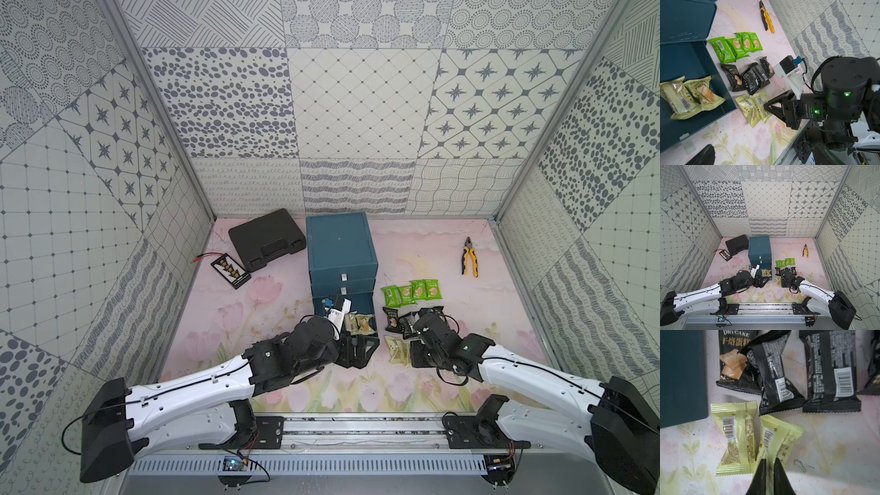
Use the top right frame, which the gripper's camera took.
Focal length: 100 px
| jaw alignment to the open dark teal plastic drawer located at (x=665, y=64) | left by 0.204 m and up by 0.036 m |
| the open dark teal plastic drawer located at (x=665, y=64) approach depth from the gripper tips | 0.154 m |
